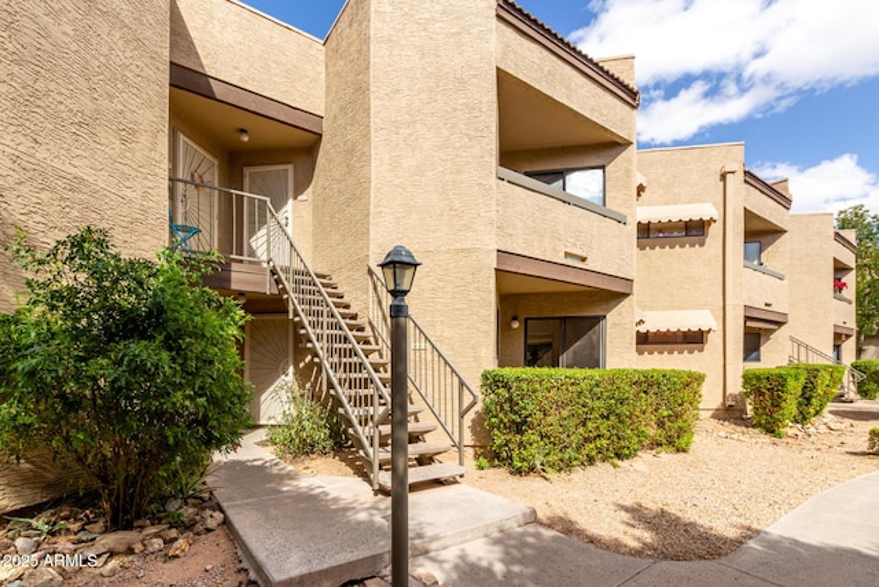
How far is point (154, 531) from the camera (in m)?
4.184
